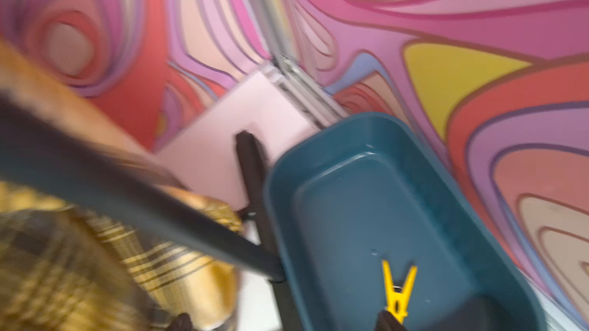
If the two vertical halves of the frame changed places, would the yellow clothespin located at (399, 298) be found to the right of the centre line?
No

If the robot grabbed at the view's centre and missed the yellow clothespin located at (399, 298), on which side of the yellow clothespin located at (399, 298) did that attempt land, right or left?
Left

